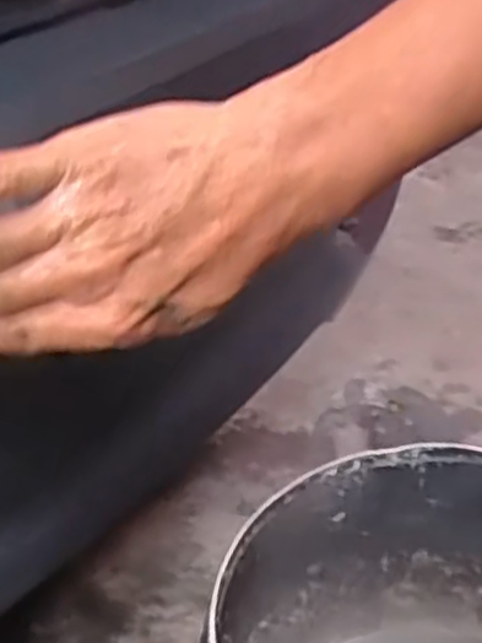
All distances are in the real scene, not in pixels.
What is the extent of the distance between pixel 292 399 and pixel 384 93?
3.092 feet

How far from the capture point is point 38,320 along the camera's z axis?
338mm

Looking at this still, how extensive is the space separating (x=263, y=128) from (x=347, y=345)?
40.68 inches

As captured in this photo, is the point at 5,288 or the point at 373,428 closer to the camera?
the point at 5,288

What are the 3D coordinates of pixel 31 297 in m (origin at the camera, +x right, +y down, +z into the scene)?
(-0.085, -0.010, 0.331)

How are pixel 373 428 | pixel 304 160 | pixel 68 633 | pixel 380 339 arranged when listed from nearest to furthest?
pixel 304 160 → pixel 68 633 → pixel 373 428 → pixel 380 339

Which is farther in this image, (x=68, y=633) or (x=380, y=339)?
(x=380, y=339)

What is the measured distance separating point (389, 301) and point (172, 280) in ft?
3.966

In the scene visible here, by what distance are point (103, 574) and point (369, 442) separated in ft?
1.310

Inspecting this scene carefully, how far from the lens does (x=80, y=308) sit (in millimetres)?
330

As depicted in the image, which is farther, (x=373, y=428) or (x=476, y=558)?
(x=373, y=428)

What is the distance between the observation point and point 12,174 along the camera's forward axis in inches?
12.29

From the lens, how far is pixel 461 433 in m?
1.136

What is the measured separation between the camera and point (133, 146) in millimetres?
319

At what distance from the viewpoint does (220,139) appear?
0.320 m

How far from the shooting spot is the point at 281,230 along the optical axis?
0.323m

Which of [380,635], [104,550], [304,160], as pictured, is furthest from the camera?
[104,550]

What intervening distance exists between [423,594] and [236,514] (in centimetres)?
39.8

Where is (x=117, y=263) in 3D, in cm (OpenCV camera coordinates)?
(-4.7, -2.2, 31.6)

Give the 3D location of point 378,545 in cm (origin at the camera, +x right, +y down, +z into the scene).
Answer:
(10.3, 16.9, 63.0)

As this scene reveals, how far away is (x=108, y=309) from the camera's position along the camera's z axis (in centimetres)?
32.5

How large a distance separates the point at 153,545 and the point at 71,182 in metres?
0.749

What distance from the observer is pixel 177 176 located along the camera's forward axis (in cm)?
31.8
